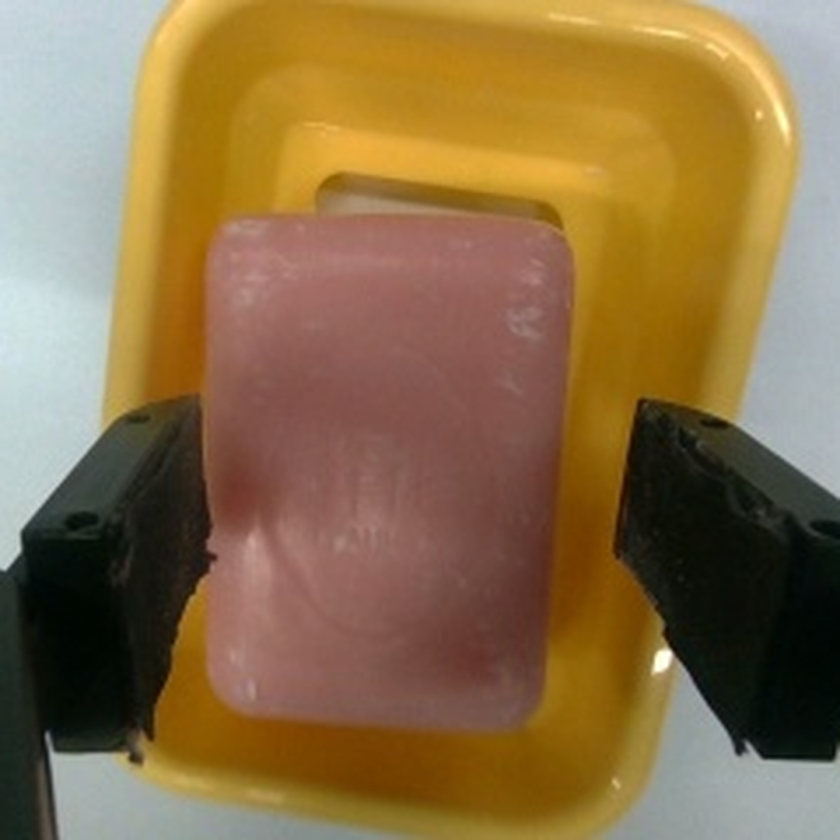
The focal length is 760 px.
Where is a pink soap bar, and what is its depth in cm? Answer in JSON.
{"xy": [386, 320], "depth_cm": 8.9}
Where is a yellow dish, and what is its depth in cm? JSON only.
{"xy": [593, 113], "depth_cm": 11.9}
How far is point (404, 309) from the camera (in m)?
0.088
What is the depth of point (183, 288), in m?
0.119
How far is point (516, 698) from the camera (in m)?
0.097
